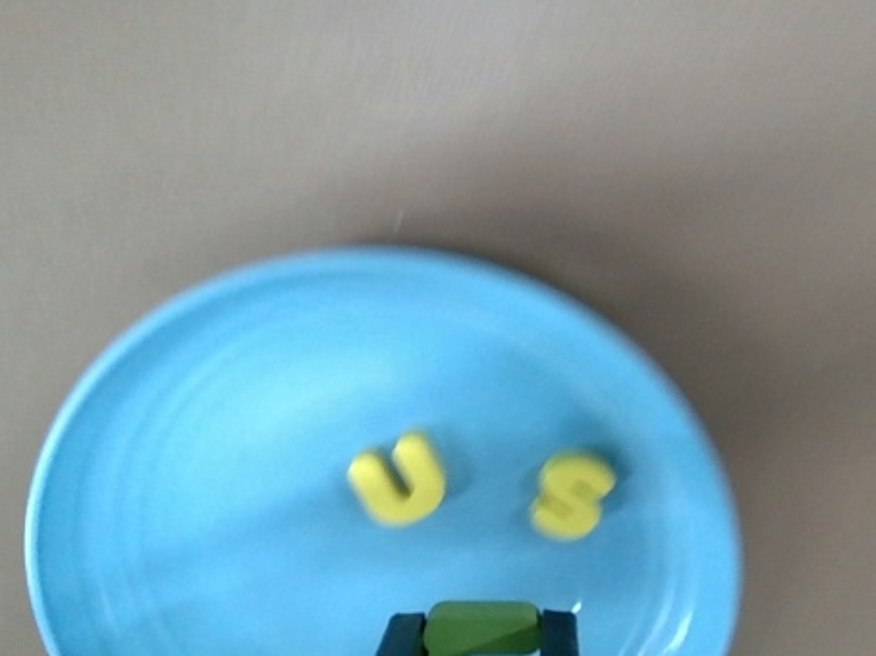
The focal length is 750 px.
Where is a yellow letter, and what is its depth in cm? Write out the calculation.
Position in the image: (402, 494)
Endpoints: (361, 499), (439, 465)
Apparent span = √((439 - 361)² + (499 - 465)²) = 85 px
Real span ≈ 2.4 cm
Depth = focal length × real span / apparent span = 750 × 2.4 / 85 = 21.2 cm
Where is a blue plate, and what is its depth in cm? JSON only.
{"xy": [215, 575], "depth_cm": 22.4}
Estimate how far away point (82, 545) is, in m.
0.21
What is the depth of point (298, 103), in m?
0.19
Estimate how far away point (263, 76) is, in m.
0.19
